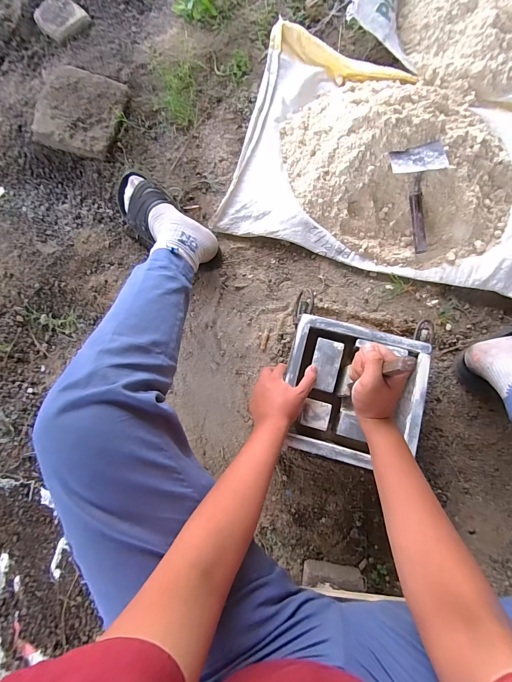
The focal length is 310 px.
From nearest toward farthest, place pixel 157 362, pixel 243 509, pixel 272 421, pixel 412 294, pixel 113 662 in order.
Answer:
pixel 113 662
pixel 243 509
pixel 157 362
pixel 272 421
pixel 412 294

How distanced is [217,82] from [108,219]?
45.1cm

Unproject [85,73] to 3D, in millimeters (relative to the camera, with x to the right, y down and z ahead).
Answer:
(-420, -662, 774)

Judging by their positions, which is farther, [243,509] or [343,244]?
[343,244]

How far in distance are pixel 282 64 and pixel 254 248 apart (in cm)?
46.3

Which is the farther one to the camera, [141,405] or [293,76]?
[293,76]

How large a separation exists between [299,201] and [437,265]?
343 mm

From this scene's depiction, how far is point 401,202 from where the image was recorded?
0.706 meters

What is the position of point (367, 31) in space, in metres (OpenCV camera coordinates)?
(0.282, -0.786, 0.797)

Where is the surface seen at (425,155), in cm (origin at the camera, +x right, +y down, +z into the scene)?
(35.3, -38.8, 65.6)

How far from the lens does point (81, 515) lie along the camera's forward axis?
33.4cm

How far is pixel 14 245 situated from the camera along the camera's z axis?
0.769 metres

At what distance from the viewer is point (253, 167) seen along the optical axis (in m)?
0.756

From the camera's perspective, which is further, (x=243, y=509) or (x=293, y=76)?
(x=293, y=76)

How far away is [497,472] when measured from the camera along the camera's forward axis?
650 millimetres

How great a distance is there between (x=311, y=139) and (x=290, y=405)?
0.613 m

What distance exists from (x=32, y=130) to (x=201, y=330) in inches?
26.32

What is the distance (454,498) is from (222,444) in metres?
0.492

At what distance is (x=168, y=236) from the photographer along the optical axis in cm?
62.0

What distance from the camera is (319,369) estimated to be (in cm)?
57.9

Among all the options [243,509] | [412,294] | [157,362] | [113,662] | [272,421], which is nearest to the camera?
[113,662]

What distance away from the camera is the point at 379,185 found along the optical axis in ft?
2.300

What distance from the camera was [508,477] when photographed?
64.7cm
